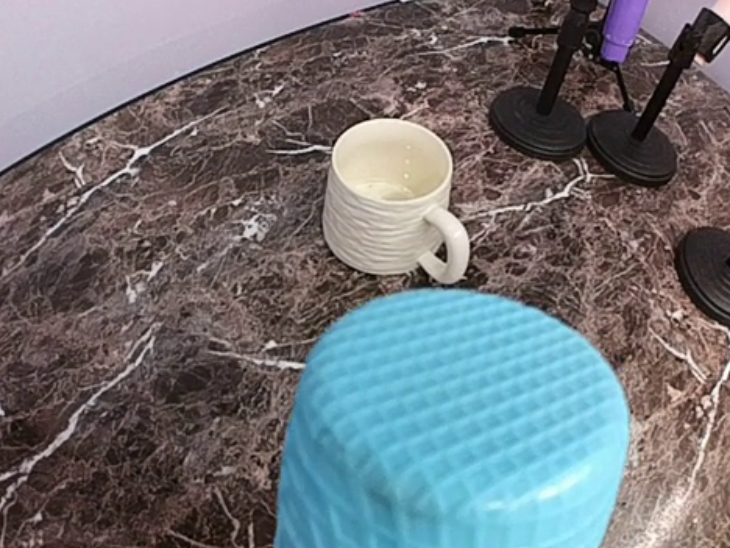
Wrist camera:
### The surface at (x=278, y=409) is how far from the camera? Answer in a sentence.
I'd estimate 364 millimetres.

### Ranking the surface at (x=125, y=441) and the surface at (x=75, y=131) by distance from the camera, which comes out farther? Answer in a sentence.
The farther one is the surface at (x=75, y=131).

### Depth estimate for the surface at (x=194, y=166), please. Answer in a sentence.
I'd estimate 490 millimetres.

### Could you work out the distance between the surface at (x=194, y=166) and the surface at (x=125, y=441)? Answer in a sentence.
My estimate is 265 millimetres.

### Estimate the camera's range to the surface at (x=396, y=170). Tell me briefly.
437 millimetres, roughly.

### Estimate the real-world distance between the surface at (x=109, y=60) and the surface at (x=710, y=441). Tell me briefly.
691 millimetres

